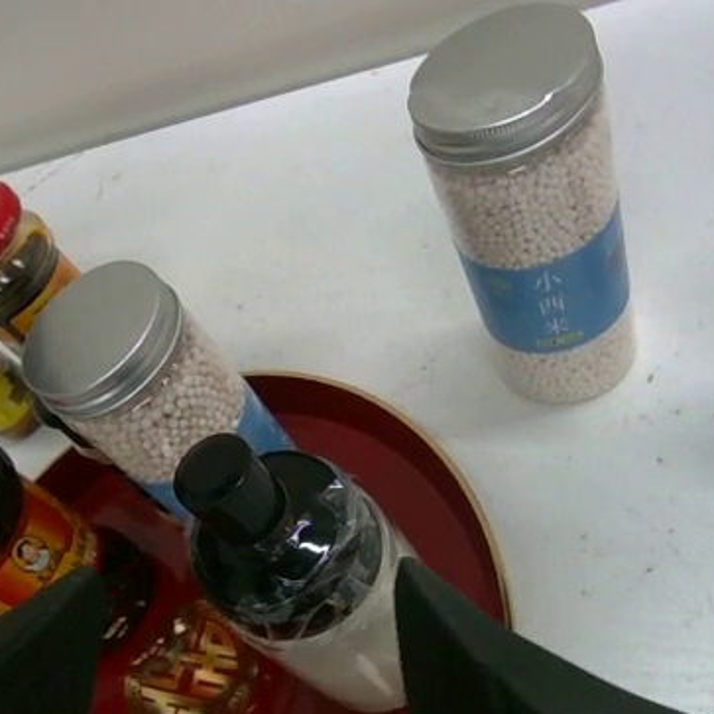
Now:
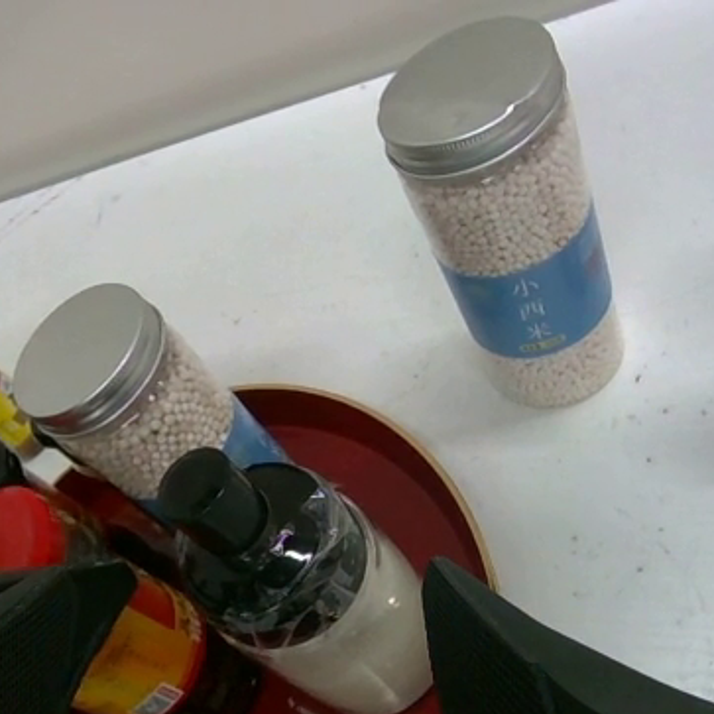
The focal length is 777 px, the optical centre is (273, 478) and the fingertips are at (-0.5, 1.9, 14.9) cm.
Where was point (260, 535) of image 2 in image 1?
[276, 525]
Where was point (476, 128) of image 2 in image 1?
[511, 115]
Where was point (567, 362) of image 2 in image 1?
[582, 359]
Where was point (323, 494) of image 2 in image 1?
[341, 485]
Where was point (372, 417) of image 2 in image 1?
[381, 409]
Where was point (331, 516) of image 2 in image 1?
[349, 507]
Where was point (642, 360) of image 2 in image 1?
[655, 360]
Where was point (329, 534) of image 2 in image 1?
[347, 525]
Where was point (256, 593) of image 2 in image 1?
[272, 583]
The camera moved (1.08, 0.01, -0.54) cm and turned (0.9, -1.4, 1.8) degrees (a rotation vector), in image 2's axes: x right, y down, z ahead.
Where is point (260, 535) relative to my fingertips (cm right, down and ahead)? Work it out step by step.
Match in image 1: (276, 525)
Lens distortion: small
Without the rotation = (276, 525) rotated by (-0.9, 1.4, -1.8) degrees = (297, 537)
Shift in x = 297 - 260 = 37 px
Pixels from centre = 297 - 273 = 24 px
Depth = (focal length * move right - pixels from centre * move ahead) / shift = (777 * 1.08 - 24 * (-0.54)) / 37 = (839.16 - (-12.96)) / 37 = 852.12 / 37 = 23.0 cm
Right of the camera = (x - centre x) * depth / focal length = (260 - 273) * 23.0 / 777 = -0.4 cm
Down from the camera = (y - centre y) * depth / focal length = (535 - 478) * 23.0 / 777 = 1.7 cm
From the fingertips = (right, down, depth) - fingertips = (-0.4, 1.7, 23.0) - (-0.5, 1.9, 14.9) = (0.1, -0.2, 8.1) cm
Is that point where the fingertips would close? no
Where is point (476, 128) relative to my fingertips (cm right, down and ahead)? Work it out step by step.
Match in image 1: (511, 115)
Lens distortion: small
Without the rotation = (511, 115) rotated by (-0.9, 1.4, -1.8) degrees = (519, 119)
Shift in x = 519 - 476 = 43 px
Pixels from centre = 519 - 273 = 246 px
Depth = (focal length * move right - pixels from centre * move ahead) / shift = (777 * 1.08 - 246 * (-0.54)) / 43 = (839.16 - (-132.84)) / 43 = 972 / 43 = 22.6 cm
Right of the camera ≈ 6.0 cm
Down from the camera ≈ -10.3 cm
From the fingertips = (right, down, depth) - fingertips = (6.0, -10.3, 22.6) - (-0.5, 1.9, 14.9) = (6.5, -12.2, 7.7) cm
Is that point where the fingertips would close? no
